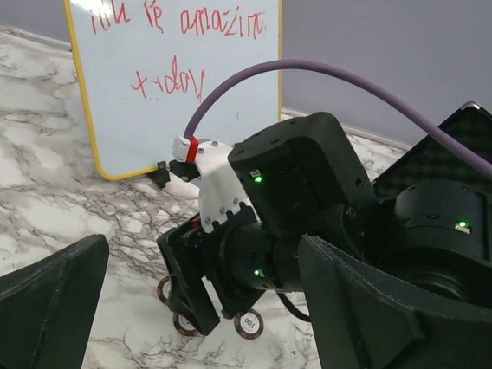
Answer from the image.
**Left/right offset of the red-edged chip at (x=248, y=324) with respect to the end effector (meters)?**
0.046 m right, more or less.

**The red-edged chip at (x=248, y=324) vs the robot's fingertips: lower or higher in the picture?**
The red-edged chip at (x=248, y=324) is lower in the picture.

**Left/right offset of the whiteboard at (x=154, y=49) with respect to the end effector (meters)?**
0.077 m left, more or less.

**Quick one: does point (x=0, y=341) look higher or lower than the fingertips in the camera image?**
In the camera image, point (x=0, y=341) appears lower than the fingertips.

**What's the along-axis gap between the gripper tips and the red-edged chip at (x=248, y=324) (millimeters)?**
76 mm or so.

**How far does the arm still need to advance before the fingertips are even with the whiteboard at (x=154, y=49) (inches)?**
Approximately 14.2 in.

